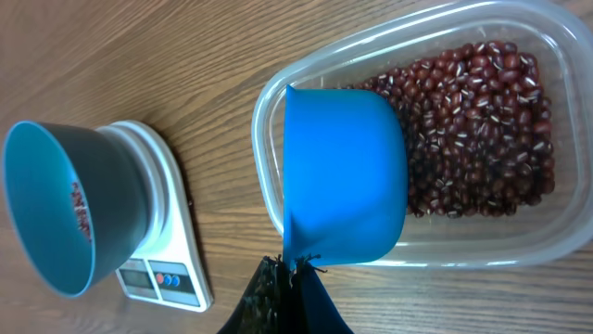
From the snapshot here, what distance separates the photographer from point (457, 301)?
0.209 m

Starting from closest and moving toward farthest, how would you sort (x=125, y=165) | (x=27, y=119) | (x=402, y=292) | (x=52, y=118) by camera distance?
1. (x=402, y=292)
2. (x=125, y=165)
3. (x=52, y=118)
4. (x=27, y=119)

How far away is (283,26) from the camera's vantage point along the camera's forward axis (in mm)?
240

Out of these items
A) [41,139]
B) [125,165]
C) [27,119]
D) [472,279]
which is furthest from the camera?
[27,119]

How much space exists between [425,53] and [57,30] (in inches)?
18.79

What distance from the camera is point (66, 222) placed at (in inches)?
13.54

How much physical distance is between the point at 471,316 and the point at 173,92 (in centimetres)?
32.5

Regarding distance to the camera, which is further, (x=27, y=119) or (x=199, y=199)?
(x=27, y=119)

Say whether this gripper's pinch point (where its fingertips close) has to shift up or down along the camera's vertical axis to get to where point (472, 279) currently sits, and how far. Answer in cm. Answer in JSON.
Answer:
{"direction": "down", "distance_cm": 4.3}

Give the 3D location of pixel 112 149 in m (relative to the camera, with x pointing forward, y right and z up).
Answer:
(0.277, -0.168, 0.014)

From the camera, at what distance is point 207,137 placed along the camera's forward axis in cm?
30.0

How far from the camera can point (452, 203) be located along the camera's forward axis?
0.167 m

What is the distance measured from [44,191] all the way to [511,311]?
45.0 cm

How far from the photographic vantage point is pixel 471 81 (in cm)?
14.9

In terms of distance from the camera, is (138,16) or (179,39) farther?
(138,16)

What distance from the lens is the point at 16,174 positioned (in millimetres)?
313

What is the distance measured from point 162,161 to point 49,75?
28.5 centimetres

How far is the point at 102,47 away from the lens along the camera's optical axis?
0.360 m

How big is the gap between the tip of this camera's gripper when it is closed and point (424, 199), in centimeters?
11.0

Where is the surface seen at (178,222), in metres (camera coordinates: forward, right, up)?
(0.310, -0.120, -0.059)

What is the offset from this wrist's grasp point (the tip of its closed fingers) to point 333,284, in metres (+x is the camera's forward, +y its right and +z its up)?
(0.162, 0.034, -0.067)

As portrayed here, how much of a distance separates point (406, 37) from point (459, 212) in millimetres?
99

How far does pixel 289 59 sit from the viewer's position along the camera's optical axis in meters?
0.242

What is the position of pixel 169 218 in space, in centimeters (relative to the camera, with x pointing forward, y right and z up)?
(31.4, -13.1, -5.6)

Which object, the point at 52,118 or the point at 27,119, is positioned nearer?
the point at 52,118

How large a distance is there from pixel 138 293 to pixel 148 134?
21.3 centimetres

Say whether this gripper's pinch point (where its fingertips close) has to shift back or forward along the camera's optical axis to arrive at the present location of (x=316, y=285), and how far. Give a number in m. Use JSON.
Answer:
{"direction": "back", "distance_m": 0.022}
